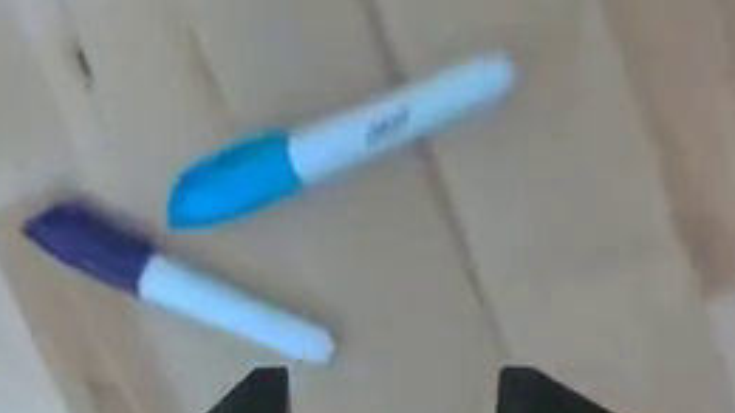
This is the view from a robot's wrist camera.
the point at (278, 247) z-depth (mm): 223
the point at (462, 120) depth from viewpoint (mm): 199
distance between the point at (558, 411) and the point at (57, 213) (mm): 176
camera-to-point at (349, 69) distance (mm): 204
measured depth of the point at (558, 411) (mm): 91
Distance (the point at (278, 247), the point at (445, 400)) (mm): 54
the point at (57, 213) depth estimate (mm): 235
